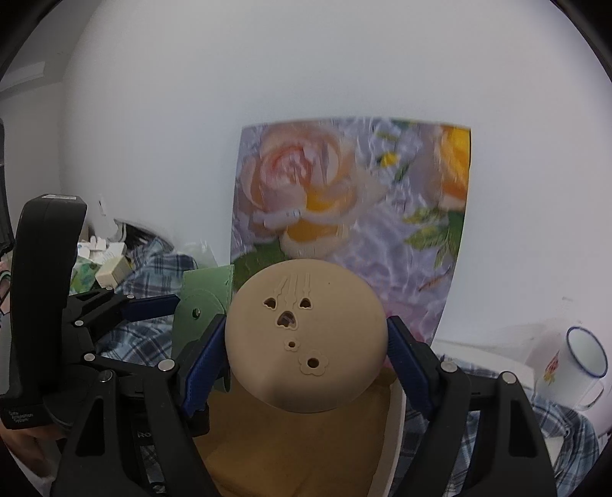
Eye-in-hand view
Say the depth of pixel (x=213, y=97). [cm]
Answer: Approximately 31.2 cm.
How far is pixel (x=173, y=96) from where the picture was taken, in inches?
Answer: Estimated at 13.7 in.
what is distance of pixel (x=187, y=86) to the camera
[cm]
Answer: 32.4 cm or so.
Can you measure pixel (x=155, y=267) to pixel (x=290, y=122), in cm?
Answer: The distance is about 32.2 cm.
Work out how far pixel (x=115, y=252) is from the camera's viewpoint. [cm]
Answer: Somewhere near 40.6 cm.
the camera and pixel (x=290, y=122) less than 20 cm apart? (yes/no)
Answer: No
